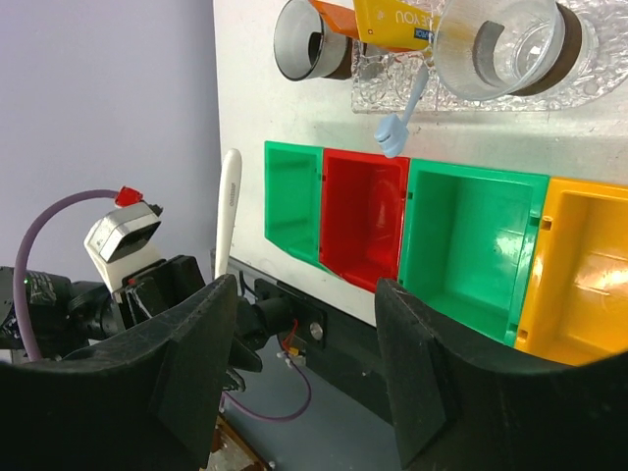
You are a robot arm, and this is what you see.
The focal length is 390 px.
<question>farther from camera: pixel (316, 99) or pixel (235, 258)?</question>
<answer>pixel (235, 258)</answer>
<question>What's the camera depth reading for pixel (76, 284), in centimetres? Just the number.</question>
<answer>35.9</answer>
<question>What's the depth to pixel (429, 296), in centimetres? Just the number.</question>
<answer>42.5</answer>
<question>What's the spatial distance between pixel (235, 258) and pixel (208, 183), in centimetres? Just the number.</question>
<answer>18.2</answer>
